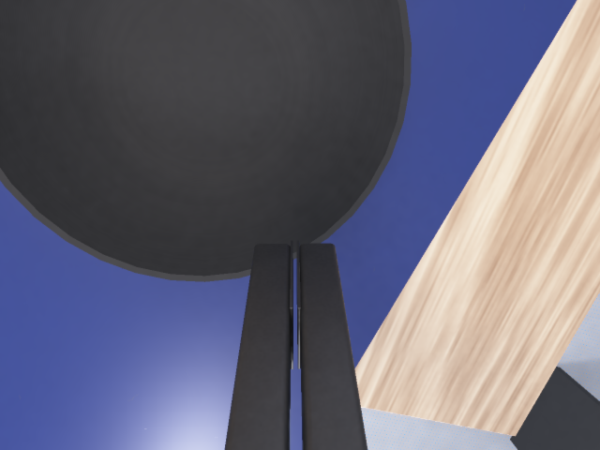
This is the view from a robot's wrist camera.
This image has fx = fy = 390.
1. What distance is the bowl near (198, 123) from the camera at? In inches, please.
7.6 inches.
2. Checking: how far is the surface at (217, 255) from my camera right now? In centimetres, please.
18.4 centimetres.
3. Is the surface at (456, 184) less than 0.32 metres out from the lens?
Yes.
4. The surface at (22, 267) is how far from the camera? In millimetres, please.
208 millimetres.
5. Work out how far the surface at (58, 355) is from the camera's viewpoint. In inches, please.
8.9 inches.
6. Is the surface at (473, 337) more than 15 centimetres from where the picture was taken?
Yes.
